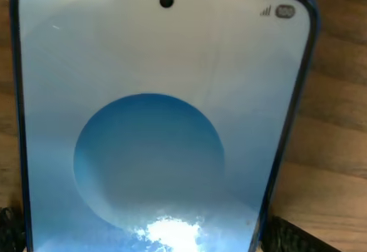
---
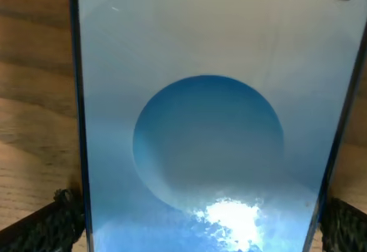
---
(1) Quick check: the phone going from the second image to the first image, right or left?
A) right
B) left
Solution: B
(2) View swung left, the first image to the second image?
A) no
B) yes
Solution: B
